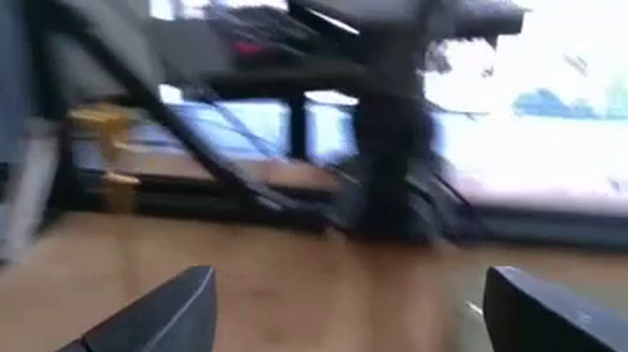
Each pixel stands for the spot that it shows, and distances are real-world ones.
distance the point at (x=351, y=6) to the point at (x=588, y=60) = 225.6 centimeters.
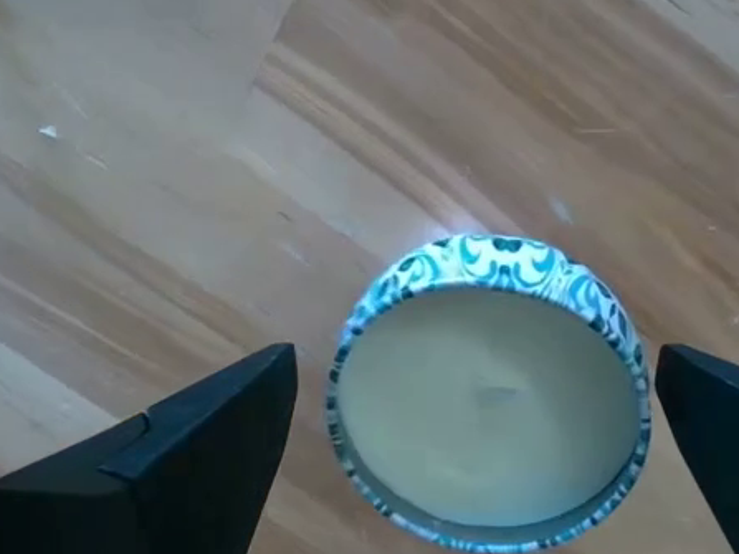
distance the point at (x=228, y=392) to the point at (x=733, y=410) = 7.8 centimeters.
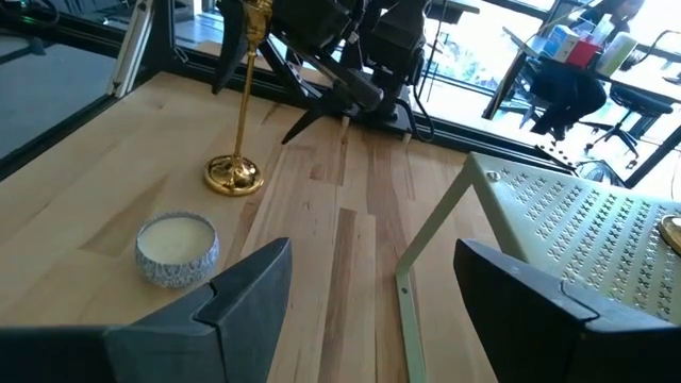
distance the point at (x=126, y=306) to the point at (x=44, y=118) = 31.1 centimeters.
